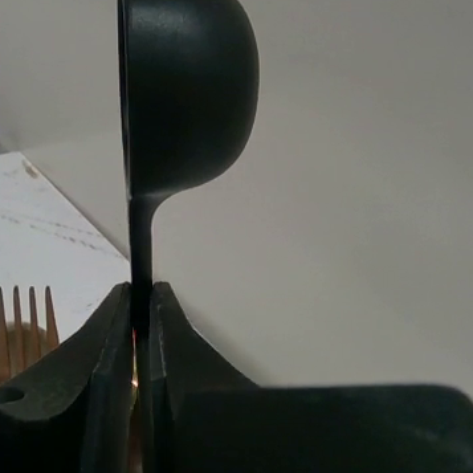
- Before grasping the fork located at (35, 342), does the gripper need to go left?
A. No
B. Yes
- B
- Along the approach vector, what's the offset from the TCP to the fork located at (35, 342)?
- 15 mm
